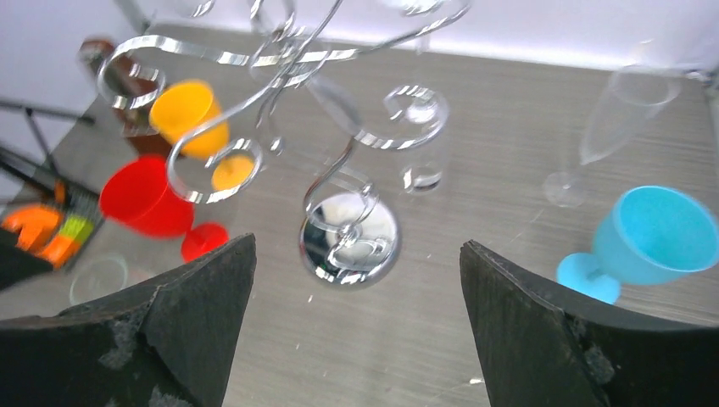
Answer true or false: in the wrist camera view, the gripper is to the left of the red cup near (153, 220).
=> false
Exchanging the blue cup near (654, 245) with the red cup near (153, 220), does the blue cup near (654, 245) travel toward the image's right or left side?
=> left
